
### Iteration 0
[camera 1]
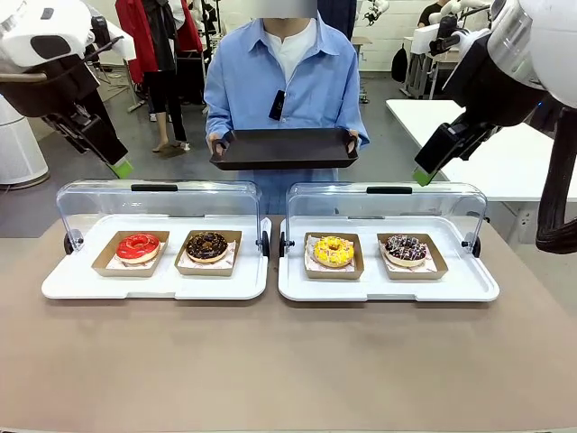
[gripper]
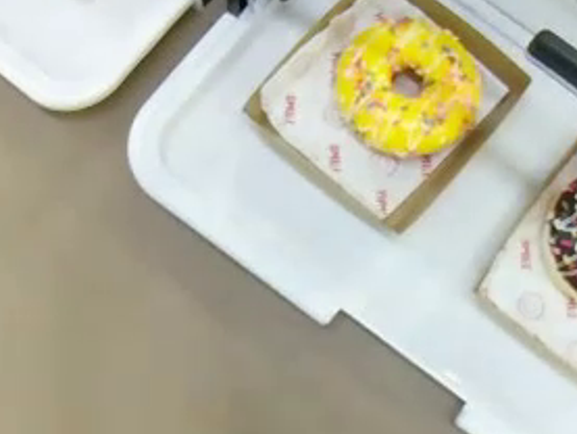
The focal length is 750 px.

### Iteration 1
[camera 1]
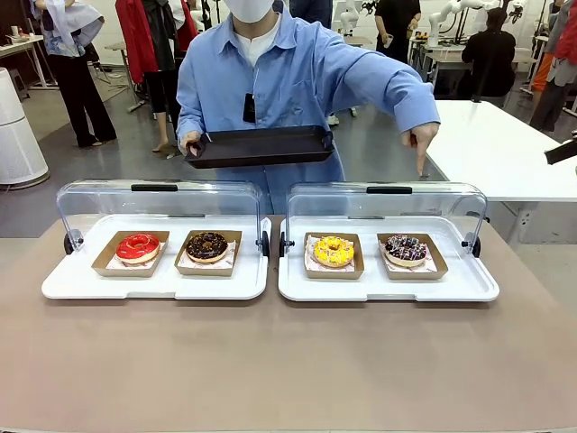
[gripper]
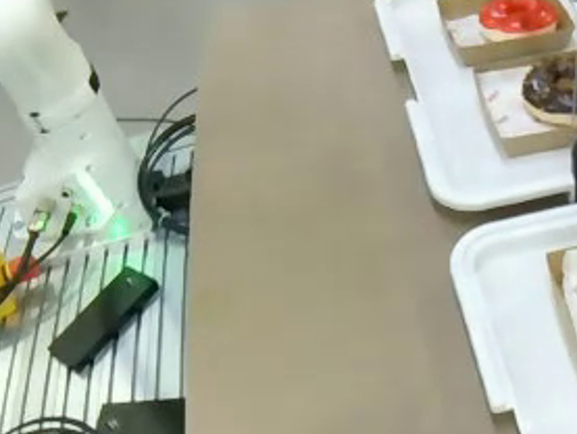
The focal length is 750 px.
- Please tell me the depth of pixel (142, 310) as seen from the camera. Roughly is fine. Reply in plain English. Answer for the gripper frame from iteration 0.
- It's about 483 mm away.
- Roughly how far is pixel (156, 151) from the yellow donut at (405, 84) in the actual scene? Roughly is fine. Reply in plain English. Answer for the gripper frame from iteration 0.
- Just about 170 mm.
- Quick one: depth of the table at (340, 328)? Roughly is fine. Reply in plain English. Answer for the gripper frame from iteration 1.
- Estimated at 621 mm.
